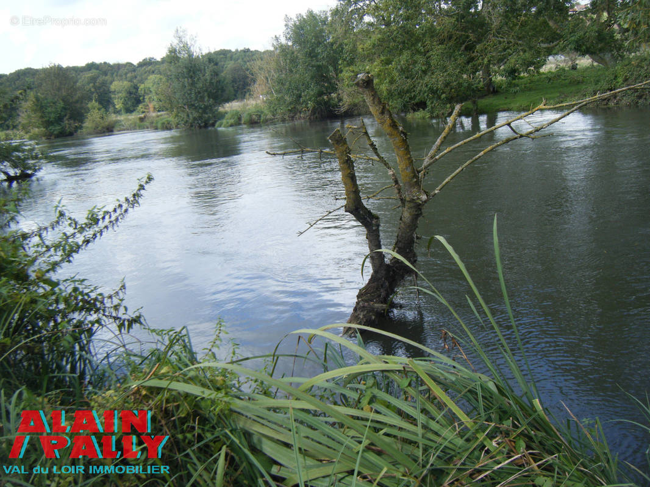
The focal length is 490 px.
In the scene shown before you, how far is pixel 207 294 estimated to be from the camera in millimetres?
6867

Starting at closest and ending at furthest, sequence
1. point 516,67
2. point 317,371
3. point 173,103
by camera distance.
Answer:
point 317,371
point 516,67
point 173,103

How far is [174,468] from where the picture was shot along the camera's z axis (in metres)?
2.11

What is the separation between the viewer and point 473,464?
1.89m

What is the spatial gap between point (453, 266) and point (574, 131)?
11618mm

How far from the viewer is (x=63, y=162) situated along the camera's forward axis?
2777 cm

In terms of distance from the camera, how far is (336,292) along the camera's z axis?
6.38 m

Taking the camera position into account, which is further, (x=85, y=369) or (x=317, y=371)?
(x=317, y=371)

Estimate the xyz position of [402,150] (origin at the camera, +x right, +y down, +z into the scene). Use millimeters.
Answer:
(803, -967, 5012)

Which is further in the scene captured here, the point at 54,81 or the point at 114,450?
the point at 54,81

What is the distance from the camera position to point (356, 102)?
33250mm

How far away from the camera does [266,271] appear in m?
7.51

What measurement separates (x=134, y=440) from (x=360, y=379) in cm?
129

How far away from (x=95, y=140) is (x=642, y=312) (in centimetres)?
4960

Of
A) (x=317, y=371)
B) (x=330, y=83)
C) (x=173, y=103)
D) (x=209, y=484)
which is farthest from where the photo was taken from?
(x=173, y=103)

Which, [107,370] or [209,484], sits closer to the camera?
[209,484]

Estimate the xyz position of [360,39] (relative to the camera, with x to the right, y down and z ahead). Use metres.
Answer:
(1.90, -11.08, 26.28)

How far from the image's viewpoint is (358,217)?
17.4 feet

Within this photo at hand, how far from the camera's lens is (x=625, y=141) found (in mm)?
12930

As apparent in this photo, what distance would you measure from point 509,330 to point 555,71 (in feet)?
81.5

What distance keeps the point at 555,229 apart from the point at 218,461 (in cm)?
690

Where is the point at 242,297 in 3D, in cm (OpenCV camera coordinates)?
(-112, 75, 665)

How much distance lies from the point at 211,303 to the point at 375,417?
4.94 metres
